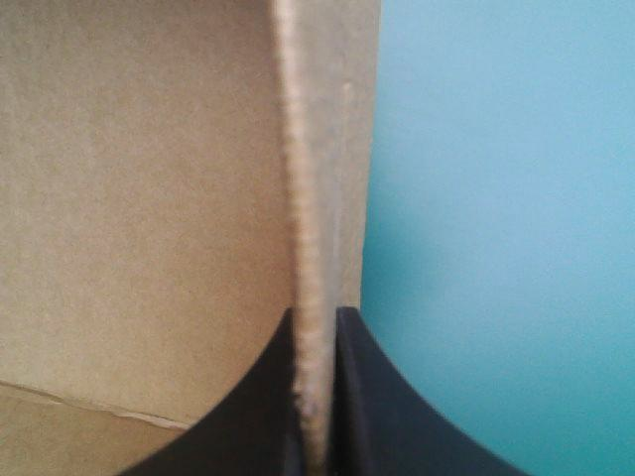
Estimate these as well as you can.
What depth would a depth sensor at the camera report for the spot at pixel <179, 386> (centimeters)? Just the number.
20.5
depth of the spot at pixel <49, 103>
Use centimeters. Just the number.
19.6
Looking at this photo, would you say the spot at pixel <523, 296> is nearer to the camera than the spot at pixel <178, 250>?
No.
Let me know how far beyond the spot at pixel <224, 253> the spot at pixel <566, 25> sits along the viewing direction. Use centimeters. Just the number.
4.0
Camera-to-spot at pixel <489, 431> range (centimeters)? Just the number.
24.0
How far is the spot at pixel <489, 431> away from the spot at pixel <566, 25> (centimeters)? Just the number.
19.6
